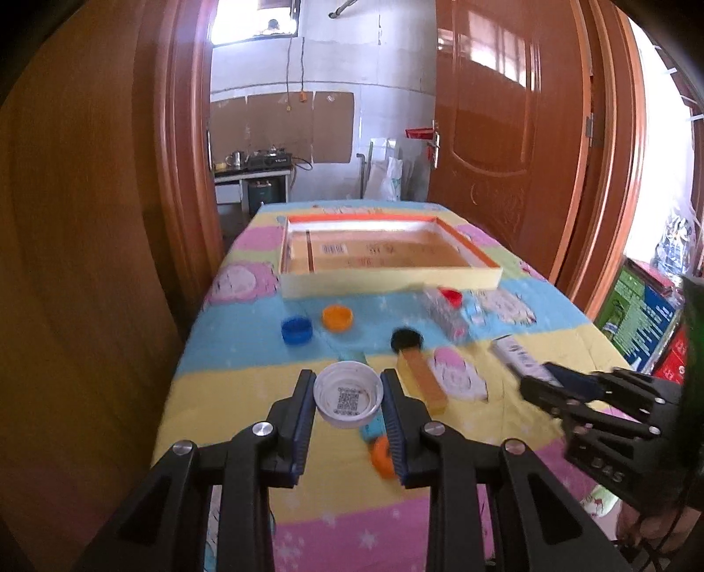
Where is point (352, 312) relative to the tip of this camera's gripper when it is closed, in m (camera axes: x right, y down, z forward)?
(0.003, -0.030, 0.161)

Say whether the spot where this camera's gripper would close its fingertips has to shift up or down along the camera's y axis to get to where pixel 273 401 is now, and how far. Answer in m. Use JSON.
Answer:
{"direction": "down", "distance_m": 0.036}

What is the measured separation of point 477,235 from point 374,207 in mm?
273

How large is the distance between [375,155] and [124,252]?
237.5 centimetres

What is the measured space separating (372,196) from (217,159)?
1395 mm

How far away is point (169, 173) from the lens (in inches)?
9.00

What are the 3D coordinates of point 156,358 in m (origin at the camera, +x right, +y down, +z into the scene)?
(-0.185, 0.049, 0.208)

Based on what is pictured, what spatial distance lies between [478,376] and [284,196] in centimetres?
190.0

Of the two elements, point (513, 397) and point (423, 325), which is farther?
point (423, 325)

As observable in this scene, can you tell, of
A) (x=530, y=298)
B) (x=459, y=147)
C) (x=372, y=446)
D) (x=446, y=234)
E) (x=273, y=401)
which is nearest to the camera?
(x=372, y=446)

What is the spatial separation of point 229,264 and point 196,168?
5.93 inches

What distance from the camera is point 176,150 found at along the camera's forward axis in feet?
0.741

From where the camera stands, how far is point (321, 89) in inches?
66.47

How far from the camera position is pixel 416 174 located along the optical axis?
174.6 centimetres

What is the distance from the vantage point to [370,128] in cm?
195.8

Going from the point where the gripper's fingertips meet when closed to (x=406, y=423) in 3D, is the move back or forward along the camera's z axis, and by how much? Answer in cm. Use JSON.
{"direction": "back", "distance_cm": 4.8}

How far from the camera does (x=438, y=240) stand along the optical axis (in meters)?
0.479

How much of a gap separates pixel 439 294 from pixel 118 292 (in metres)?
0.319

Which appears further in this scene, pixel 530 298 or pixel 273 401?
pixel 530 298

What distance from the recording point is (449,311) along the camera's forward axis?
26.9 centimetres

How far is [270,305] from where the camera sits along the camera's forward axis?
0.961 feet

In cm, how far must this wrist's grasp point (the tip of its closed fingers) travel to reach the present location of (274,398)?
9.2

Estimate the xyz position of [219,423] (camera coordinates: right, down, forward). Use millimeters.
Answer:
(-95, 85, 170)

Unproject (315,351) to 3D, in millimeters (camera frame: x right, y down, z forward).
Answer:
(-31, 39, 240)

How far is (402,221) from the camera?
507mm

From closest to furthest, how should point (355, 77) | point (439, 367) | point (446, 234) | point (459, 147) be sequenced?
point (439, 367), point (446, 234), point (459, 147), point (355, 77)

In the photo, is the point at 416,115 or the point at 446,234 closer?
the point at 446,234
